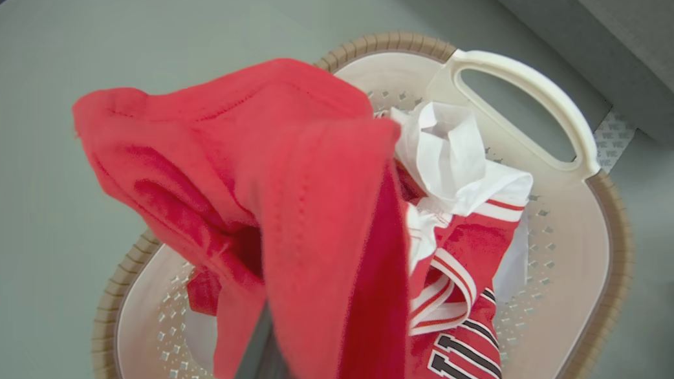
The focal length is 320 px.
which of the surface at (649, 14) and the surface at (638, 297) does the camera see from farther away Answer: The surface at (638, 297).
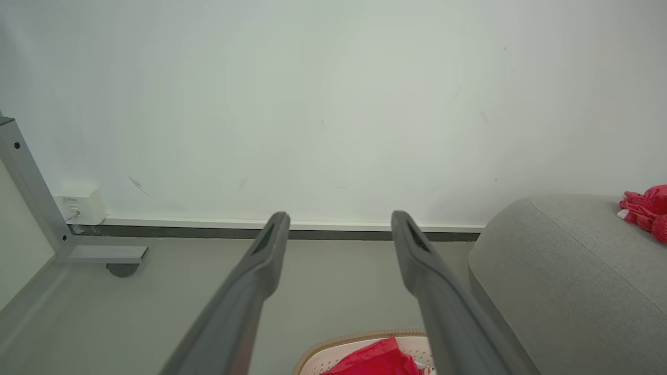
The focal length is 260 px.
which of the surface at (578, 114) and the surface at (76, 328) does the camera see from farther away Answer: The surface at (578, 114).
